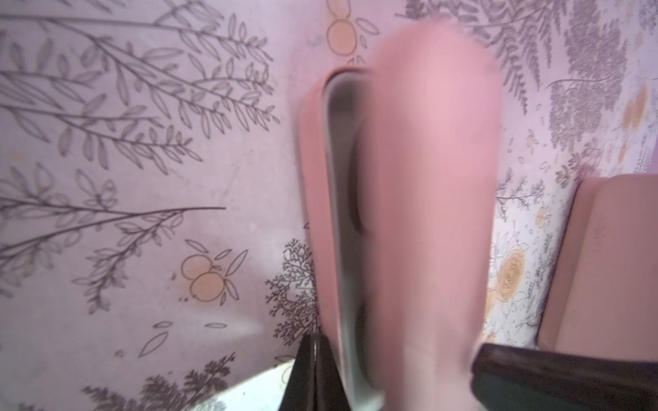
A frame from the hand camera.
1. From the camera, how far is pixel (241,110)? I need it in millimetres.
Looking through the camera, pixel (241,110) is about 73 mm away.
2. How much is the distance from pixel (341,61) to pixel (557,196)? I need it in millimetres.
As the crow flies, pixel (341,61) to pixel (557,196) is 225 mm.
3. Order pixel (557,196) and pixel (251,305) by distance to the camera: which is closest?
Of the two, pixel (557,196) and pixel (251,305), the one nearest the camera is pixel (251,305).
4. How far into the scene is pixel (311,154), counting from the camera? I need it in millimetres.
Pixel (311,154) is at a depth of 83 mm.
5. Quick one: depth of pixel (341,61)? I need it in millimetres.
Pixel (341,61) appears at a camera distance of 85 mm.
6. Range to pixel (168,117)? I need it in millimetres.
In this image, the depth of pixel (168,117) is roughly 64 mm.
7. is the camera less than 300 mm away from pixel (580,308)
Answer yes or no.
Yes
